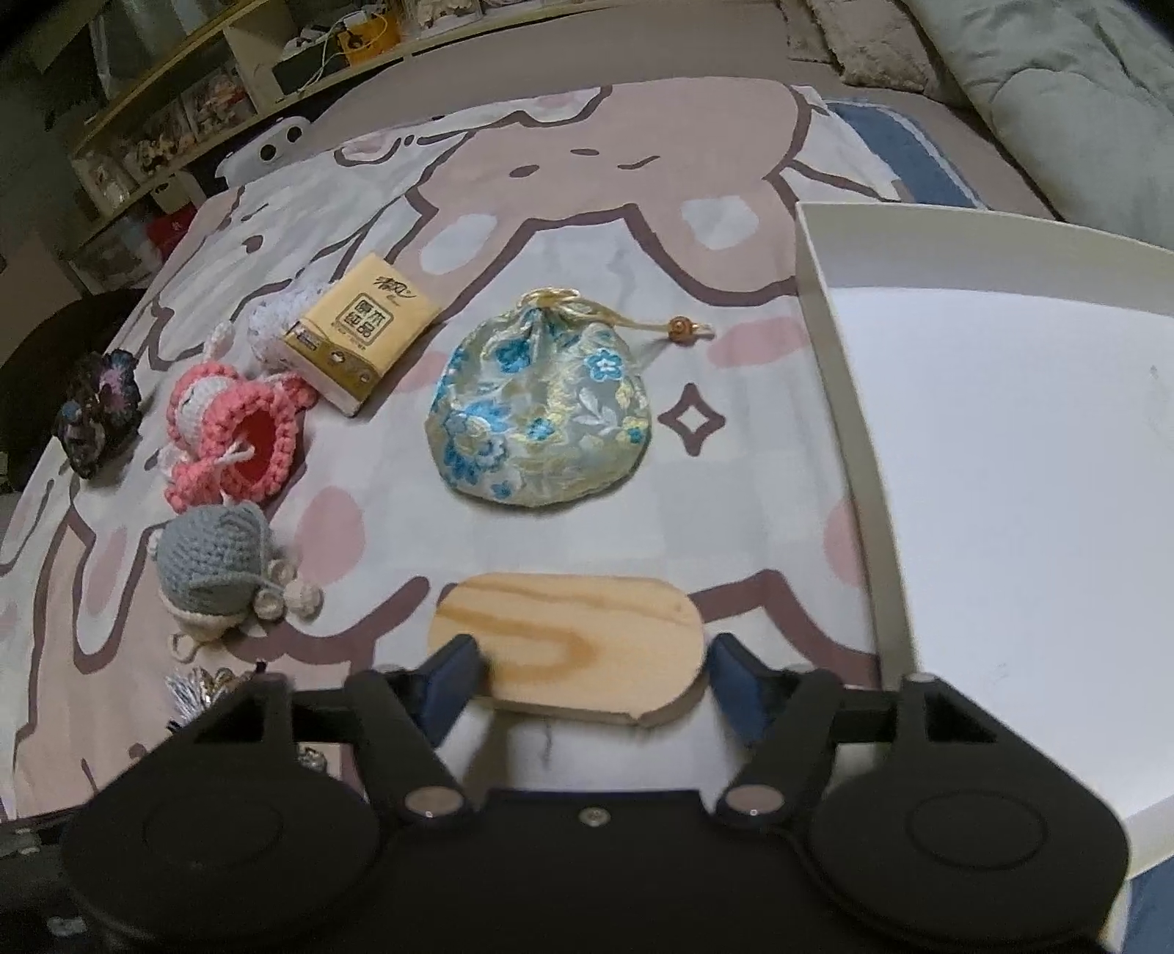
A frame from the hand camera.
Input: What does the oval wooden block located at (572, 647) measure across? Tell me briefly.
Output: My estimate is 4.1 cm.
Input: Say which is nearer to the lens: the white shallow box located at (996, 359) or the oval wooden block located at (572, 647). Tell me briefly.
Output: I'd say the oval wooden block.
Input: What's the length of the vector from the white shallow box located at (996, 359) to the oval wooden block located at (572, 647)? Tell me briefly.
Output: Just about 22.8 cm.
